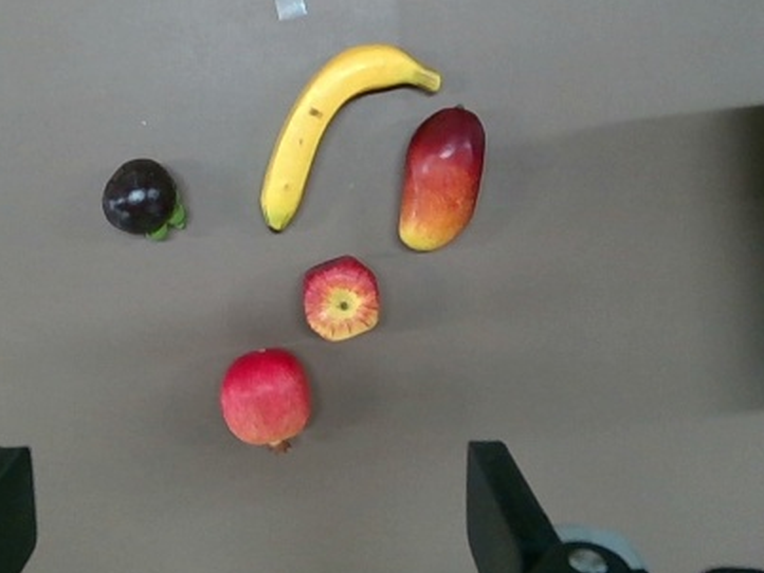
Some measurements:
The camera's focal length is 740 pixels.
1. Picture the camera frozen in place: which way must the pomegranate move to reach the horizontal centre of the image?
right
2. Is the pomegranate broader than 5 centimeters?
yep
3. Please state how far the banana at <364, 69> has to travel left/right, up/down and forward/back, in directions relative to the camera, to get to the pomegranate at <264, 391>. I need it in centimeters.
8.2 centimeters to the left / 26.3 centimeters down / 0.9 centimeters back
